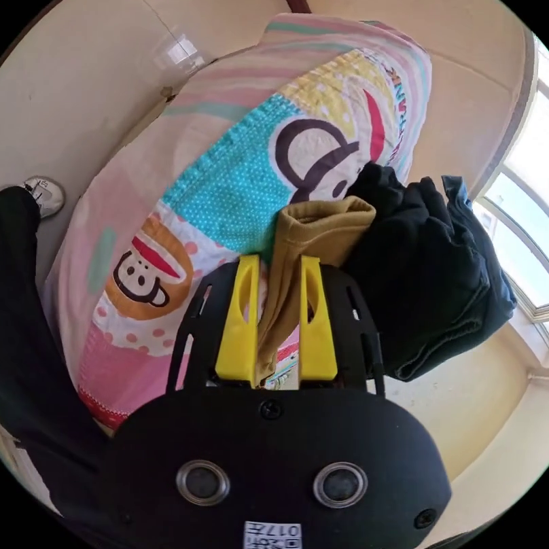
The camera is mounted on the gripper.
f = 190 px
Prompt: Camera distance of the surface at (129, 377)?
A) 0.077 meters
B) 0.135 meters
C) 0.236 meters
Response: B) 0.135 meters

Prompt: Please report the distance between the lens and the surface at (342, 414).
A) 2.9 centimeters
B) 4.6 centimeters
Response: B) 4.6 centimeters

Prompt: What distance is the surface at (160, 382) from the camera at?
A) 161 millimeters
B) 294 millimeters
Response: A) 161 millimeters

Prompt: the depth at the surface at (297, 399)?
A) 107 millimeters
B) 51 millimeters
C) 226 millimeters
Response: B) 51 millimeters

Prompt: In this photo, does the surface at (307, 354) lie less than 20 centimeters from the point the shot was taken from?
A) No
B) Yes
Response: B) Yes

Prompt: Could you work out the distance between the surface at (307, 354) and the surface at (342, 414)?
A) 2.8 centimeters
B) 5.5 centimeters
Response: A) 2.8 centimeters

